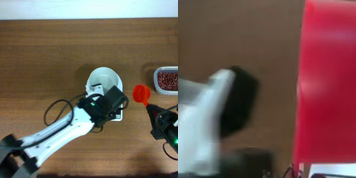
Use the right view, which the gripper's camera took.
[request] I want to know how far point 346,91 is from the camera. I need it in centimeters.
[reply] It's 9.3 centimeters away.
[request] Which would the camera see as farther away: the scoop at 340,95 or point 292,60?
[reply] It's point 292,60.
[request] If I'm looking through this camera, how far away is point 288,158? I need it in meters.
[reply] 0.472 meters.
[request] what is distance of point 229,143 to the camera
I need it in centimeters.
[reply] About 56.3 centimeters.
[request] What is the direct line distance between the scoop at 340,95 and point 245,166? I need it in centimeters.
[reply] Estimated: 13.6 centimeters.
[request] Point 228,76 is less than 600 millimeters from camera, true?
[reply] yes
